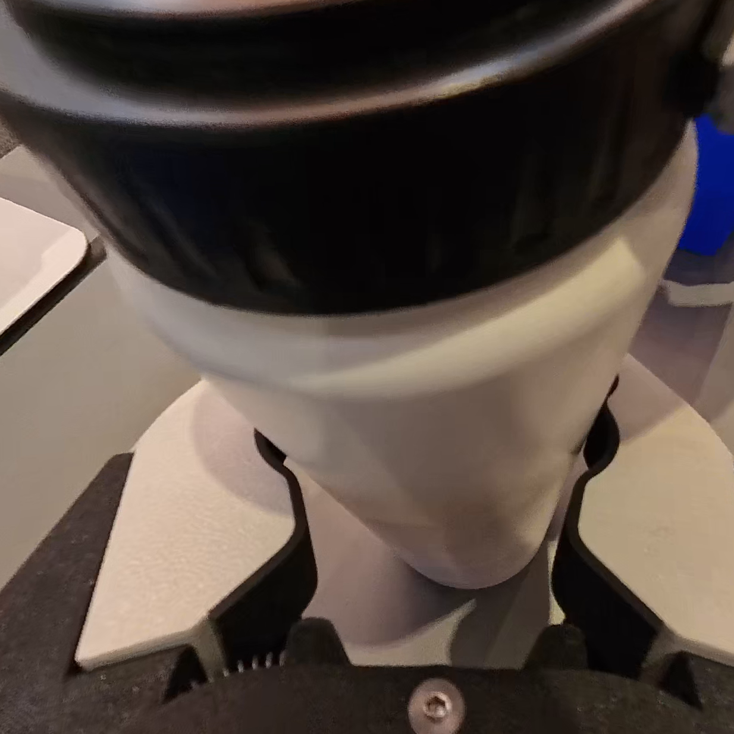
How much farther the point at <342, 565> is than the point at <492, 139> from the camera: 18 cm.
The segment joining the lid at pixel <335, 173> and the point at <342, 565> has a length of 20 cm.
The 3D distance between the point at <129, 673> and the point at <404, 244> comes to 6 cm.
